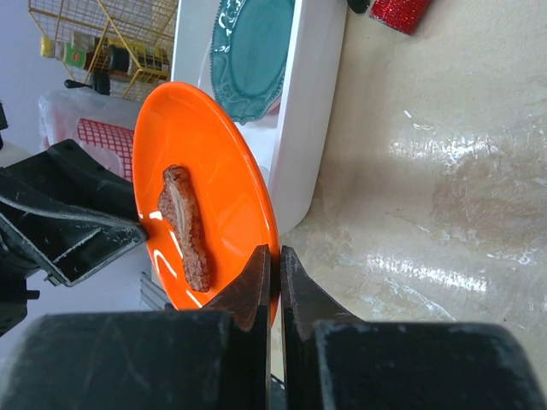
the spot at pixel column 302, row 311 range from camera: 7.5 cm
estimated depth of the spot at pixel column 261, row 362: 5.8 cm
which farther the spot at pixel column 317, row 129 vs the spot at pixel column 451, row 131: The spot at pixel column 317, row 129
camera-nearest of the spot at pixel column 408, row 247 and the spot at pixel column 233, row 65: The spot at pixel column 408, row 247
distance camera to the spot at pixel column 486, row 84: 23.9 cm
